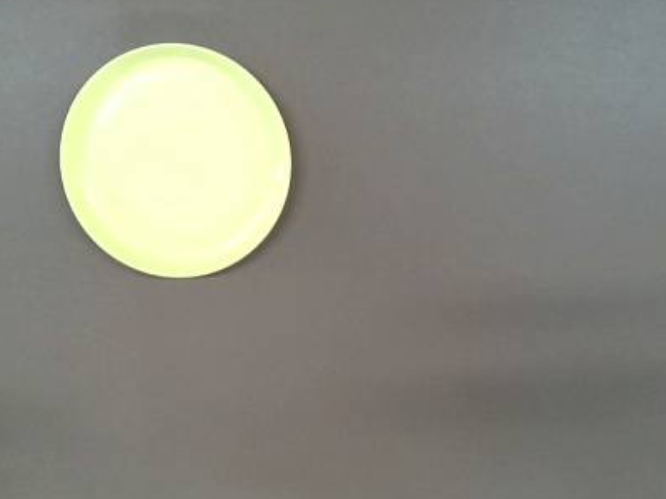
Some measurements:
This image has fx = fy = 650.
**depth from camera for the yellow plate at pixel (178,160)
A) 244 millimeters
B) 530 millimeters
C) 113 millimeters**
B

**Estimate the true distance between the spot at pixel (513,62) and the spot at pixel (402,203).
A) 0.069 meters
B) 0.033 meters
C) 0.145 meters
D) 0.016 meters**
C

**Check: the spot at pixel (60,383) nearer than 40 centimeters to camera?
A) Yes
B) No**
B

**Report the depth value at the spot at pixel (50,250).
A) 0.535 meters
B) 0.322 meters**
A

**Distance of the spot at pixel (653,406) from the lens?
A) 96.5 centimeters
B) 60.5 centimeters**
B

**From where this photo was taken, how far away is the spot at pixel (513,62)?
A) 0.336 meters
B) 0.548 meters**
B

